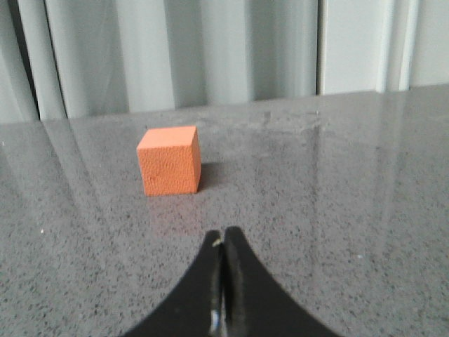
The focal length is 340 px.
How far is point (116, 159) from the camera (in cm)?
50.7
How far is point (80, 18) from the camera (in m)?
0.659
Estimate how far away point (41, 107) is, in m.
0.719
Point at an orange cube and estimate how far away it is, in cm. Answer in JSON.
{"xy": [169, 156], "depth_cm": 37.1}
